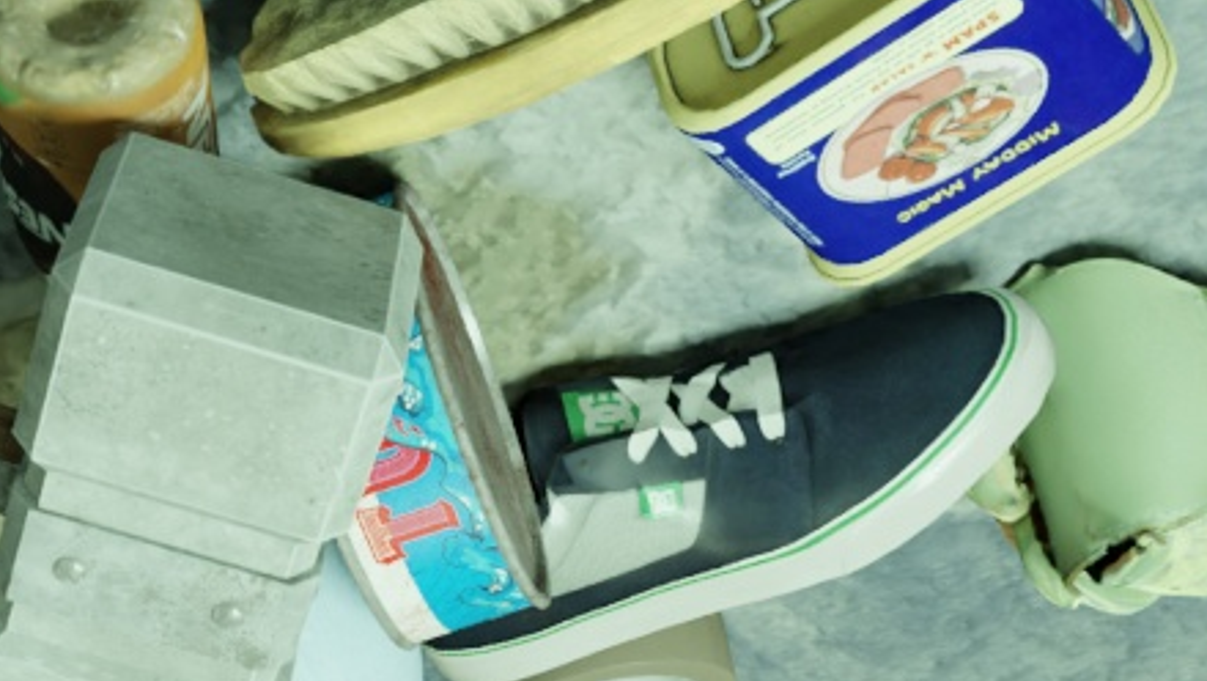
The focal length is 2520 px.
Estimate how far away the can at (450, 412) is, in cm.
73.5
